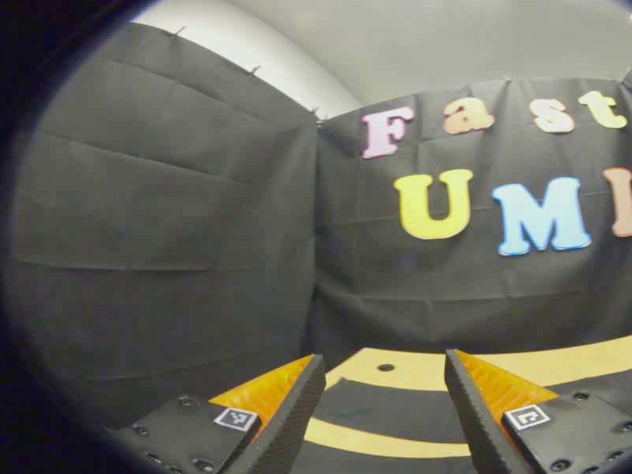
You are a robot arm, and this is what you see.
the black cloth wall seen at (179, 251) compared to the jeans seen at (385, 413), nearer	The jeans.
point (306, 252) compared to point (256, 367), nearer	Point (256, 367).
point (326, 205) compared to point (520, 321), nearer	Point (520, 321).
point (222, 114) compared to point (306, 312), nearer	Point (222, 114).
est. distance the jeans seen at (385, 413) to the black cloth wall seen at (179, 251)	38.7 inches.
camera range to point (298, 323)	57.0 inches.
